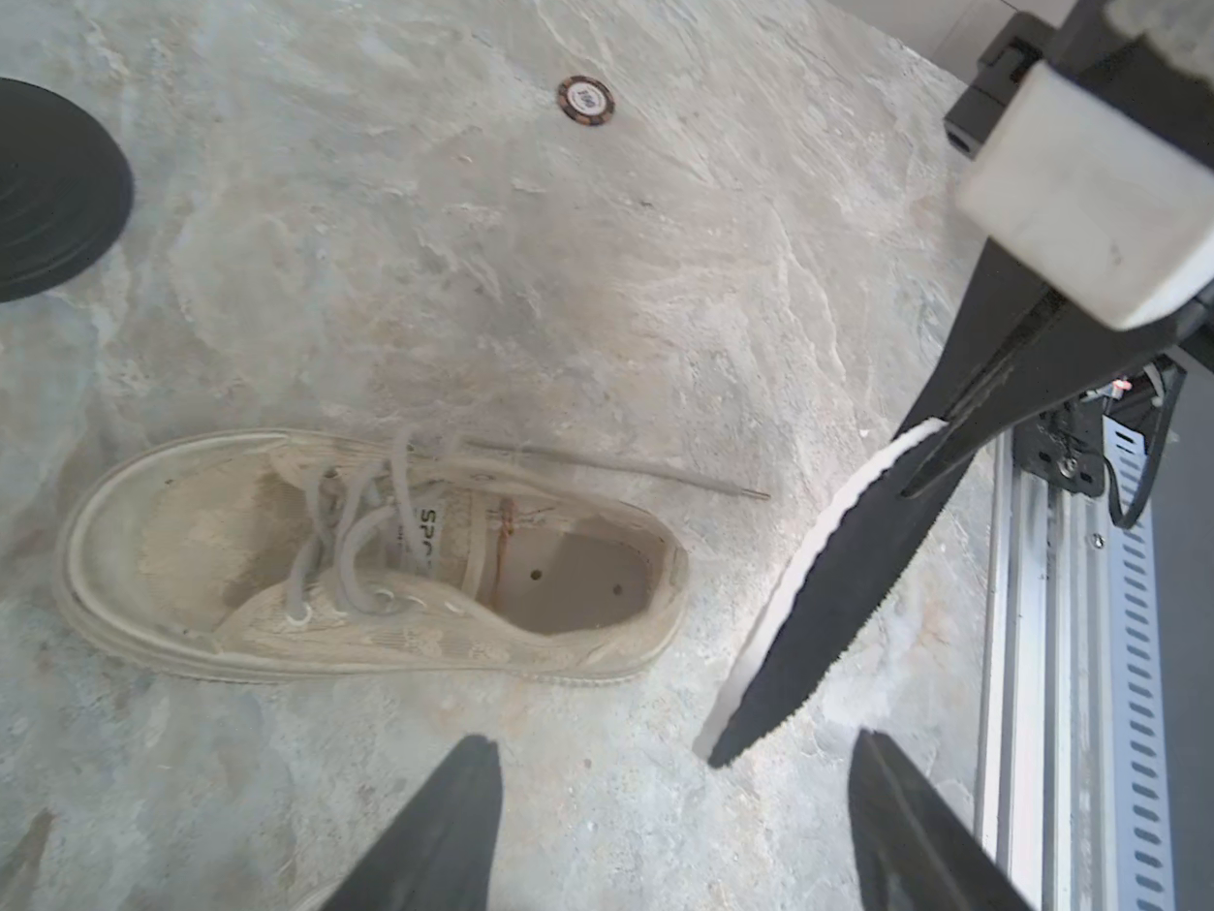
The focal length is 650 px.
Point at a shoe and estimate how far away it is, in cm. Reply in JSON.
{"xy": [264, 555], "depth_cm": 25.7}
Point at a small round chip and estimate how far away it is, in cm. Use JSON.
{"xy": [587, 103], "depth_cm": 44.7}
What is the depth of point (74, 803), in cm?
23.7
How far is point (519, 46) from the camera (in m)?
0.449
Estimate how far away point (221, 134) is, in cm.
35.3
